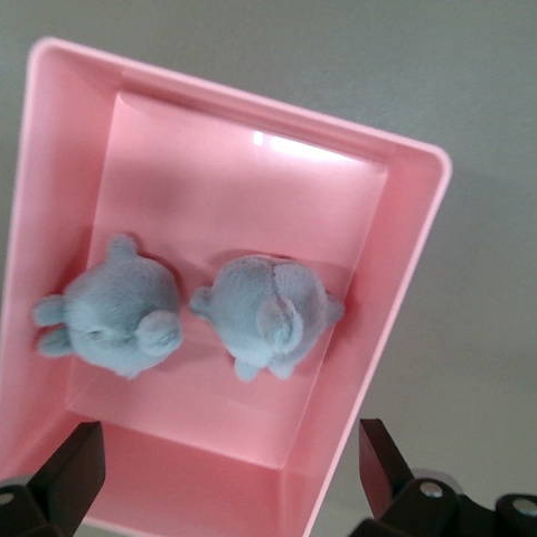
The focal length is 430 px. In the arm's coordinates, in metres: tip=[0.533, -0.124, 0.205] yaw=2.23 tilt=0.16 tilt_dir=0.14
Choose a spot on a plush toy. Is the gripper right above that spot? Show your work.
Plush toy: pixel (116, 312)
Spot straight below the gripper: (257, 312)
Gap right in the image ≈ -0.102 m
Gap up in the image ≈ -0.007 m
Image right, in the arm's axes = (cos(yaw), sin(yaw)) = (cos(2.23), sin(2.23)) = (-0.612, 0.790)
Image up, in the arm's axes = (-sin(yaw), cos(yaw)) = (-0.790, -0.612)
Move = gap right * image right + gap up * image up = -0.102 * (-0.612, 0.790) + (-0.007) * (-0.790, -0.612) = (0.068, -0.076) m
Target = tip + move = (0.533, -0.124) + (0.068, -0.076) = (0.601, -0.200) m
Length of the move = sqrt(0.068^2 + (-0.076)^2) = 0.102 m
Lined up (within 0.02 m)? 0.102 >= 0.02, so no
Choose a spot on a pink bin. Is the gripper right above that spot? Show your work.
Pink bin: pixel (216, 172)
Spot straight below the gripper: (257, 312)
Gap right in the image ≈ -0.037 m
Gap up in the image ≈ 0.087 m
Image right, in the arm's axes = (cos(yaw), sin(yaw)) = (cos(2.23), sin(2.23)) = (-0.612, 0.790)
Image up, in the arm's axes = (-sin(yaw), cos(yaw)) = (-0.790, -0.612)
Move = gap right * image right + gap up * image up = -0.037 * (-0.612, 0.790) + 0.087 * (-0.790, -0.612) = (-0.046, -0.082) m
Target = tip + move = (0.533, -0.124) + (-0.046, -0.082) = (0.487, -0.206) m
Length of the move = sqrt((-0.046)^2 + (-0.082)^2) = 0.094 m
Lined up (within 0.02 m)? 0.094 >= 0.02, so no
